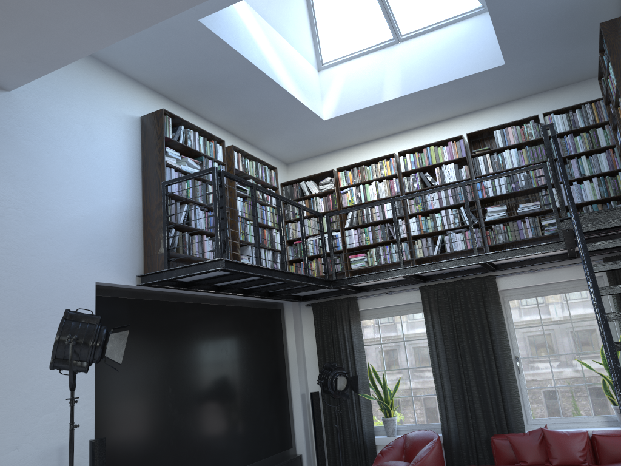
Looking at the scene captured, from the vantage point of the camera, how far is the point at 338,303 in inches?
286

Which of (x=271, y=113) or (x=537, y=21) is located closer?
(x=537, y=21)

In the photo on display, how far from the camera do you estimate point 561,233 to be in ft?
17.8

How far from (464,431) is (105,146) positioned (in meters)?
5.01

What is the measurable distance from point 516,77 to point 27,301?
18.0 feet

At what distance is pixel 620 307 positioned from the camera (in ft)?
18.9

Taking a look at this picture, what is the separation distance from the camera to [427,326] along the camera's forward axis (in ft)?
22.0

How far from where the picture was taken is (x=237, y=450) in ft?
19.3

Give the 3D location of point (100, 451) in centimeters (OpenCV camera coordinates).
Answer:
(-153, 175, 393)

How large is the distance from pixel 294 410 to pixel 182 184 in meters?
3.54

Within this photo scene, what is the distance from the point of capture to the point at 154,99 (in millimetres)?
5685

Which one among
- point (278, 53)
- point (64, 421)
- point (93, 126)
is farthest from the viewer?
point (278, 53)

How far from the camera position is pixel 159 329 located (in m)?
5.20

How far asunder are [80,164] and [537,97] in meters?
5.34

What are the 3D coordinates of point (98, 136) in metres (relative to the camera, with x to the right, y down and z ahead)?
(-1.92, -0.68, 4.86)

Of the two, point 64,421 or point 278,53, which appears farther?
point 278,53

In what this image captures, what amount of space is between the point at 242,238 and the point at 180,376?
64.4 inches

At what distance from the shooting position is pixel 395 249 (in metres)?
6.89

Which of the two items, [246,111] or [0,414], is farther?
[246,111]

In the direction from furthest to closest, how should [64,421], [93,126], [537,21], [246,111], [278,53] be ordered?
[246,111], [278,53], [537,21], [93,126], [64,421]

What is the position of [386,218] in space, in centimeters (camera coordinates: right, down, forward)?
(99, 10, 702)

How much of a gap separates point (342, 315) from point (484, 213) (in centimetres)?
228

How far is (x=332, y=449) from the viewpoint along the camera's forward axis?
272 inches
